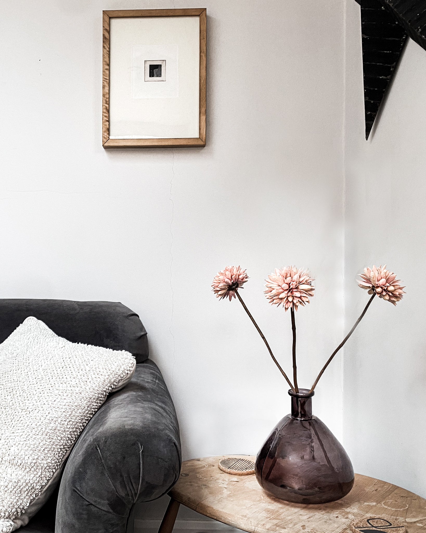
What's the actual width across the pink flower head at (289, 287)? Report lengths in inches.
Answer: 4.5in
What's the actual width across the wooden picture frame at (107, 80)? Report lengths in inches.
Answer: 13.6in
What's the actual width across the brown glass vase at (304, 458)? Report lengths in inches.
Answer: 10.9in
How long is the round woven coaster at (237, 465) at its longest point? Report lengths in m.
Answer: 0.098m
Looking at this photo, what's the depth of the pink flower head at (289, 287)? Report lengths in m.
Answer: 1.579m
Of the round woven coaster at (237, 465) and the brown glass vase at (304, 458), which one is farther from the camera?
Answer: the round woven coaster
